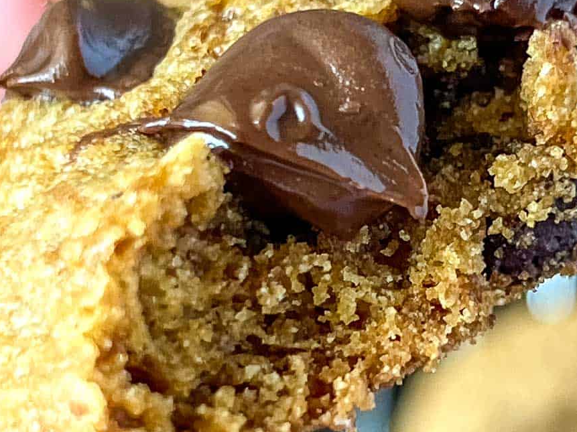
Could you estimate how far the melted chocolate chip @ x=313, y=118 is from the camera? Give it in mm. 72 mm
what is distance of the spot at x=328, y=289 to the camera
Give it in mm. 75 mm
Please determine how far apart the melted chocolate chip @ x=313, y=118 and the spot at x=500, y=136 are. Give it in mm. 10 mm
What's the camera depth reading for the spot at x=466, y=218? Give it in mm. 75 mm
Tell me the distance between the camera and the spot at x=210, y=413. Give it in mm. 74 mm
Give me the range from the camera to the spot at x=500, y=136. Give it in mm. 76 mm
